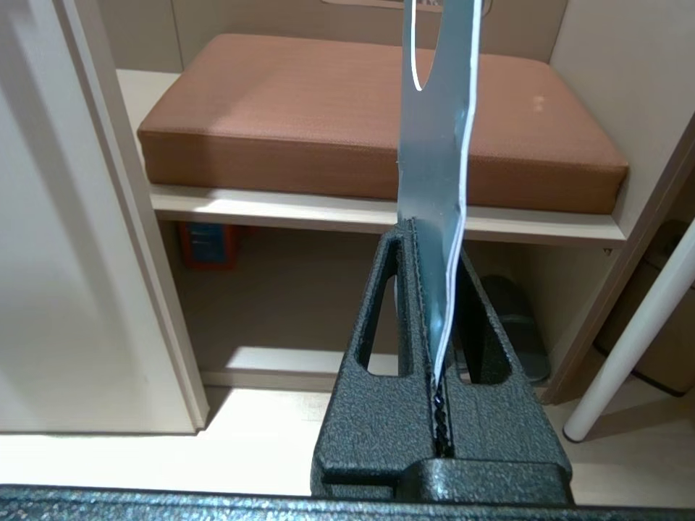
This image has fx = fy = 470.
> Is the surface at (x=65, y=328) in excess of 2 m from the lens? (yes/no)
no
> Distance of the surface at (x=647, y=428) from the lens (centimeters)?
approximately 88.4 cm
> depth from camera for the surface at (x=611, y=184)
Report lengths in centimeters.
approximately 65.3 cm
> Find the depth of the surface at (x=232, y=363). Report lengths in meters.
approximately 0.904 m
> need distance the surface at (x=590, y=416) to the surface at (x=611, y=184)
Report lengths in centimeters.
approximately 40.9 cm
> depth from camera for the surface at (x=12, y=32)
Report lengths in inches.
approximately 16.7 in
